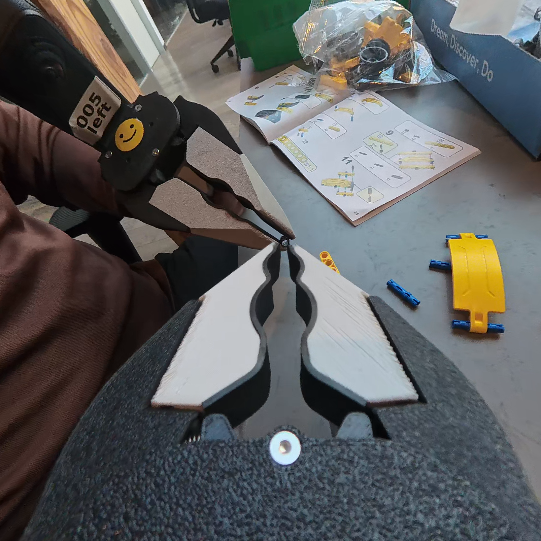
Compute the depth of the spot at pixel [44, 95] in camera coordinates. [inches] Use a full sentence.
The spot at pixel [44, 95] has a depth from the camera of 6.3 in.
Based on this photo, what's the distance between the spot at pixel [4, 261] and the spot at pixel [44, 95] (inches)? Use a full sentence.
A straight line from the spot at pixel [4, 261] to the spot at pixel [44, 95] would be 5.6 in long.
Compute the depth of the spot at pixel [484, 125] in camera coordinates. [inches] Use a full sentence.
The distance between the camera and the spot at pixel [484, 125] comes out to 9.3 in.
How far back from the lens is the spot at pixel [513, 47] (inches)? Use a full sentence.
Looking through the camera, the spot at pixel [513, 47] is about 7.6 in away.
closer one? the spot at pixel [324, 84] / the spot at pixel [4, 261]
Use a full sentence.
Looking at the spot at pixel [324, 84] and the spot at pixel [4, 261], the camera sits closer to the spot at pixel [4, 261].
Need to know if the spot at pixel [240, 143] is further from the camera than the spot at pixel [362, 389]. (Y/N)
Y
